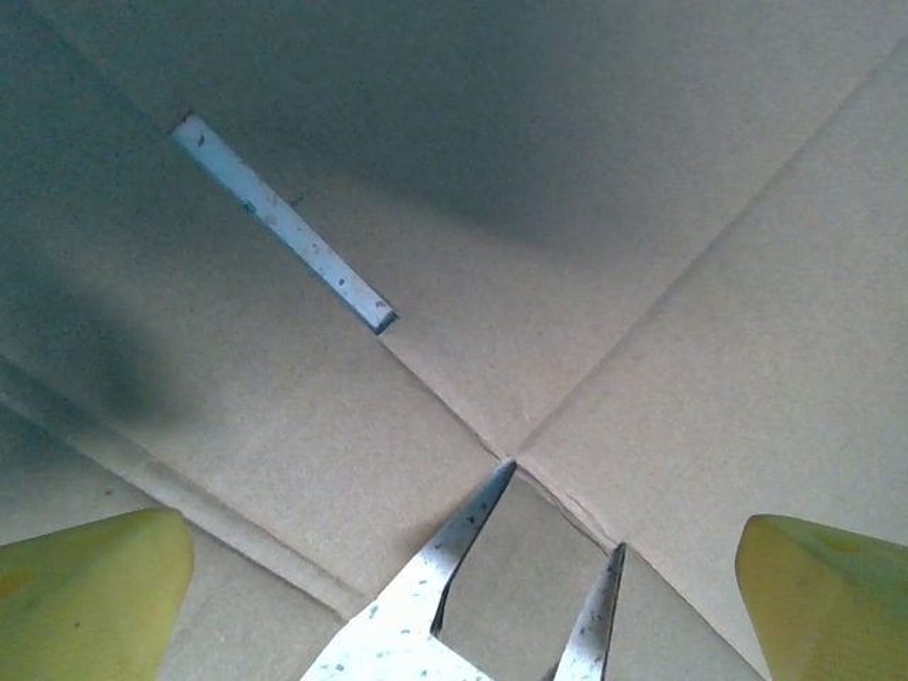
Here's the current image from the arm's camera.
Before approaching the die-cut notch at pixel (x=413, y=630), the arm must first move 1.3 cm to the left and 6.8 cm down.
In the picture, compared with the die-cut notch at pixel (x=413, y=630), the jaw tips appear higher.
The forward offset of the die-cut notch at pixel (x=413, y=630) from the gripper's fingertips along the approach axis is 3.2 cm.
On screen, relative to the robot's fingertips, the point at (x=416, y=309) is higher.
